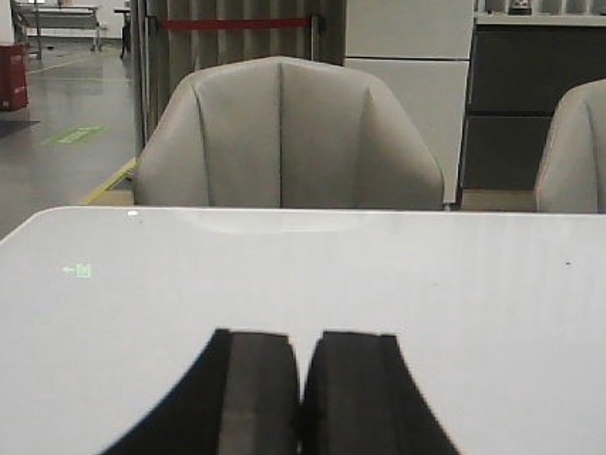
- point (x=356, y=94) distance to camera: 46 inches
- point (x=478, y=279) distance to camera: 27 inches
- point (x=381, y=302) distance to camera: 25 inches
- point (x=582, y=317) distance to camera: 24 inches
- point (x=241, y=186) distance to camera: 46 inches
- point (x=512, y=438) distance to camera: 18 inches
